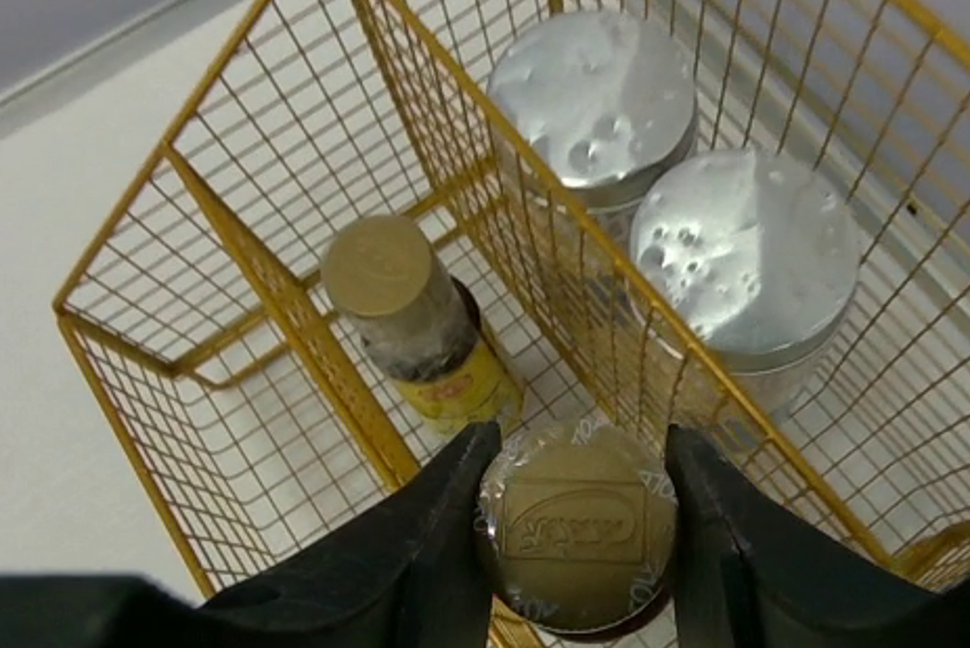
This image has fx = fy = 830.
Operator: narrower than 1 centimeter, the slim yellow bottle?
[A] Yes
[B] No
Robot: [B] No
